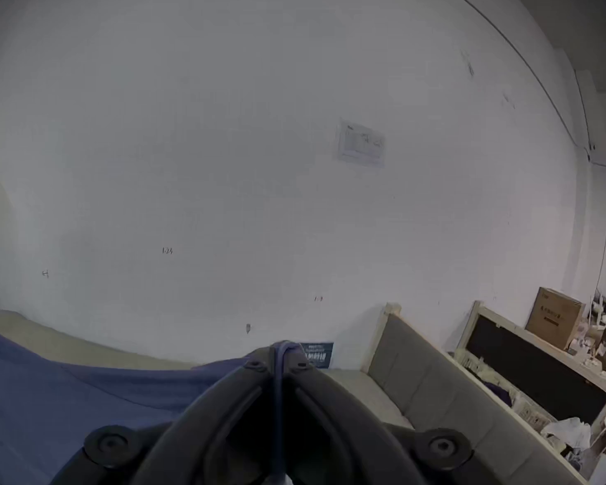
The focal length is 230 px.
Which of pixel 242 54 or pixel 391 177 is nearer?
pixel 242 54

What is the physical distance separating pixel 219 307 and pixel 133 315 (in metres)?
0.378

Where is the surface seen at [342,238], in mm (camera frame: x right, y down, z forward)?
(158, -17, 922)

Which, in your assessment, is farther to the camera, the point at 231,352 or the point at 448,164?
the point at 448,164

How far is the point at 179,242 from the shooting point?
76.7 cm

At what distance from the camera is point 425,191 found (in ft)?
3.243

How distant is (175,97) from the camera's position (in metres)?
0.663

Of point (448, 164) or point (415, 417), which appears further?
point (448, 164)

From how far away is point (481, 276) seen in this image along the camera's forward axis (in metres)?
1.221

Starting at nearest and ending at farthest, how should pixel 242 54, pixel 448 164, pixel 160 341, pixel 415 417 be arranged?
pixel 415 417 < pixel 242 54 < pixel 160 341 < pixel 448 164

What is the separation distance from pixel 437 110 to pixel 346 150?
1.954 ft

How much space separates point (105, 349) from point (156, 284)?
421 mm

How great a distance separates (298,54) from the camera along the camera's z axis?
73.8 centimetres

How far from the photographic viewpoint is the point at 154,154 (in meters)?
0.686

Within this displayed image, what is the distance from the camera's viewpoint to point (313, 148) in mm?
830

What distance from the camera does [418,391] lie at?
65.8 centimetres

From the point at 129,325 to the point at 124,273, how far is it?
0.237 meters

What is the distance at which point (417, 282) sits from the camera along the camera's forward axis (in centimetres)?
106.7

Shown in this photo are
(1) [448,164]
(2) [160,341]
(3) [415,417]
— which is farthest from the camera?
(1) [448,164]

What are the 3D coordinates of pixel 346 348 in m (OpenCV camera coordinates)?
(0.214, 0.498, 1.033)

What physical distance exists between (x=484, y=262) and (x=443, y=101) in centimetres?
97.4

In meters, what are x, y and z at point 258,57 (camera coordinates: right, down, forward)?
(-0.154, -0.706, 0.706)

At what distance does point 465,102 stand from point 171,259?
165.0cm
